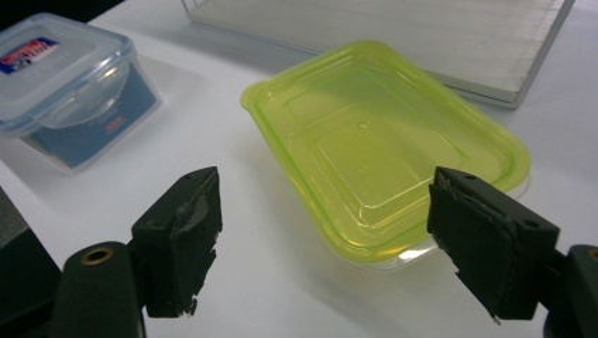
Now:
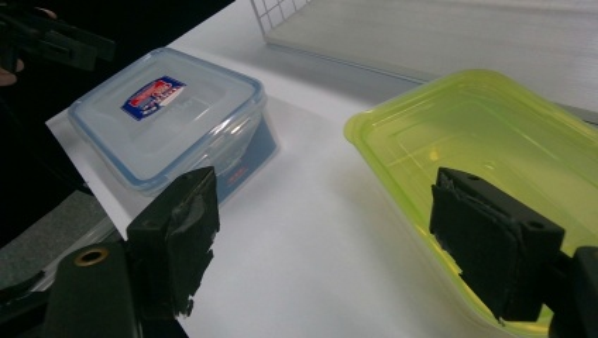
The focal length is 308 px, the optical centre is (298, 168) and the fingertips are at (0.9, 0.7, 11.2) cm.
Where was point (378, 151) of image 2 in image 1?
[271, 118]
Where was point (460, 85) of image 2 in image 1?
[350, 55]
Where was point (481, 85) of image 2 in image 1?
[368, 55]
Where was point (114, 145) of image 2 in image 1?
out of view
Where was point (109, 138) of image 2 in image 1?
out of view
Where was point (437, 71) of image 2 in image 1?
[334, 43]
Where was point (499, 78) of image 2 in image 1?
[383, 48]
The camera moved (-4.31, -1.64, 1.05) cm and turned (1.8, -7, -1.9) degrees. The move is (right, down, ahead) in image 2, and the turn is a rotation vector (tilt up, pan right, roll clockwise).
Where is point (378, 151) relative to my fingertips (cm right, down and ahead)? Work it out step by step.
Match in image 1: (271, 118)
Lens distortion: small
With the camera's turn undone = (271, 118) rotated by (-1.8, 7, 1.9) degrees = (310, 128)
Parallax in x = 310 − 378 = -68 px
Pixels from centre = 310 − 298 = 12 px
Depth = (focal length × move right − pixels from centre × move ahead) / parallax = (308 × (-4.31) − 12 × 1.05) / (-68) = (-1327.48 − 12.6) / (-68) = -1340.08 / (-68) = 19.7 cm
Right of the camera = (x − centre x) × depth / focal length = (378 − 298) × 19.7 / 308 = 5.1 cm
Down from the camera = (y − centre y) × depth / focal length = (151 − 168) × 19.7 / 308 = -1.1 cm
From the fingertips = (right, down, depth) − fingertips = (5.1, -1.1, 19.7) − (0.9, 0.7, 11.2) = (4.2, -1.8, 8.5) cm
Would the fingertips close on that exact spot? no
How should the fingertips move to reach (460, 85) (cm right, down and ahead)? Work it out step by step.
Match in image 1: (350, 55)
Lens distortion: small
With the camera's turn undone = (350, 55) rotated by (-1.8, 7, 1.9) degrees = (393, 65)
Parallax in x = 393 − 460 = -67 px
Pixels from centre = 393 − 298 = 95 px
Depth = (focal length × move right − pixels from centre × move ahead) / parallax = (308 × (-4.31) − 95 × 1.05) / (-67) = (-1327.48 − 99.75) / (-67) = -1427.23 / (-67) = 21.3 cm
Right of the camera = (x − centre x) × depth / focal length = (460 − 298) × 21.3 / 308 = 11.2 cm
Down from the camera = (y − centre y) × depth / focal length = (85 − 168) × 21.3 / 308 = -5.7 cm
From the fingertips = (right, down, depth) − fingertips = (11.2, -5.7, 21.3) − (0.9, 0.7, 11.2) = (10.3, -6.4, 10.1) cm
Would the fingertips close on that exact spot? no
